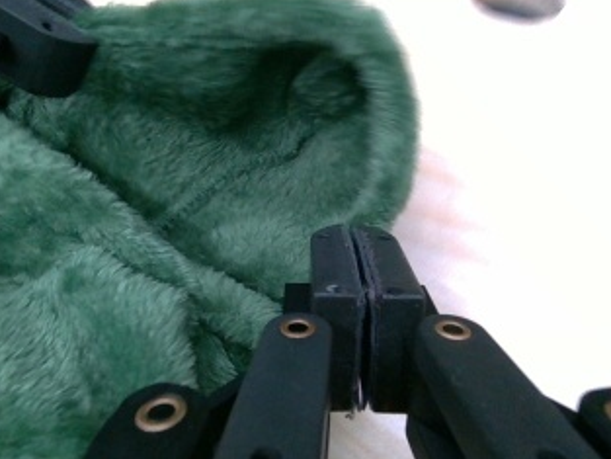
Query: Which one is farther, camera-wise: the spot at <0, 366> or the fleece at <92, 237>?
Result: the fleece at <92, 237>
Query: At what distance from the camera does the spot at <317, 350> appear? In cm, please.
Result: ~6.3 cm
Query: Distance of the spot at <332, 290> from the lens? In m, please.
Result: ~0.074 m
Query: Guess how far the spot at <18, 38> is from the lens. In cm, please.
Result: ~9.2 cm
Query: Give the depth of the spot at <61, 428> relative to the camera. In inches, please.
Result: ~3.7 in
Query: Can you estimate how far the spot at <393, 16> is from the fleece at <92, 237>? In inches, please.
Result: ~7.8 in
